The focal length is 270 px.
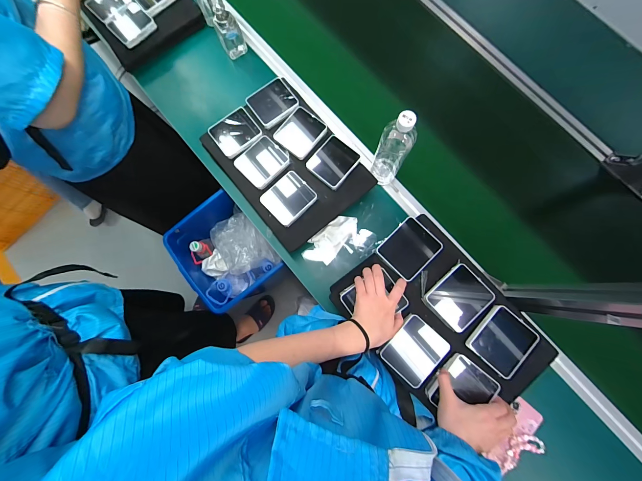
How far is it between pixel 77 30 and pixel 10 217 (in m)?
1.538

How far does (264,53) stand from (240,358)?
2.565 ft

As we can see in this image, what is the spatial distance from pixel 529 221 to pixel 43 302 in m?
1.427

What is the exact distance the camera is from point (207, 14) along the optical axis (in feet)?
2.418

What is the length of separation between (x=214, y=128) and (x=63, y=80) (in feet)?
0.829

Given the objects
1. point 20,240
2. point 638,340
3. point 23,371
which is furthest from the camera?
point 20,240

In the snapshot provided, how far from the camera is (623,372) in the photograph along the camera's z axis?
693 mm

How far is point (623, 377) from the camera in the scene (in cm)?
70.5

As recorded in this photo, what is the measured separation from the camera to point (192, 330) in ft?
3.674

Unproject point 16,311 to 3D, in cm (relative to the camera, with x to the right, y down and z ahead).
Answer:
(-41.1, 9.6, 36.8)

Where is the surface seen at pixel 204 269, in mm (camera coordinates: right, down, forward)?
(-390, 98, 914)

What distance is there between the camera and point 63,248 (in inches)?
63.80

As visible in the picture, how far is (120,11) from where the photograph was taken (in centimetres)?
71.7

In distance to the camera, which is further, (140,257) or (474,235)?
(140,257)

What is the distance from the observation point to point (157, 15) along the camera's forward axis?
0.736m

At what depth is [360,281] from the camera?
0.481 meters

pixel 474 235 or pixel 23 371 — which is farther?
pixel 474 235

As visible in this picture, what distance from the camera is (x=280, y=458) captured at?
0.162 metres

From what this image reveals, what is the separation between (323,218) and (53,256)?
1888mm

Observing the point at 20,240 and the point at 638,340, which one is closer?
the point at 638,340

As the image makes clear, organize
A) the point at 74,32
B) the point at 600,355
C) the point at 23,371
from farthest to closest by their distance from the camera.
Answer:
the point at 600,355 → the point at 74,32 → the point at 23,371

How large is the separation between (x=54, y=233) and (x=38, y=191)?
0.259 m

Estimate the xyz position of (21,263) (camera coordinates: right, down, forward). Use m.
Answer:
(-1.717, 0.130, 1.560)
